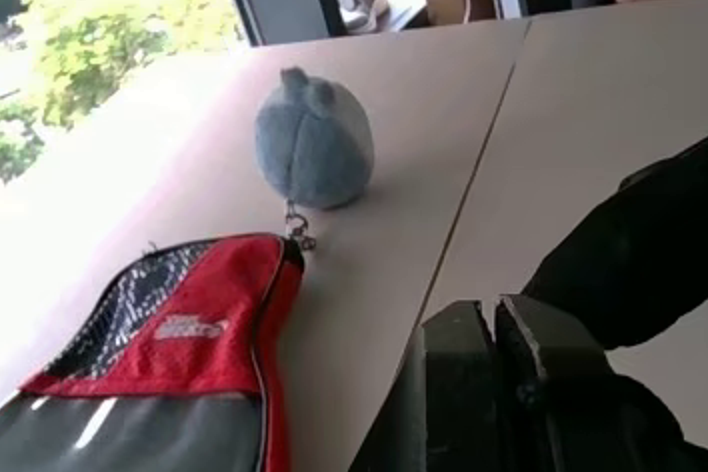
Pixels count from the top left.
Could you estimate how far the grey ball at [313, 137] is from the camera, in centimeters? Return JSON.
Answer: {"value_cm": 42.4}
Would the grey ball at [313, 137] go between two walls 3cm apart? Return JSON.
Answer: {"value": false}
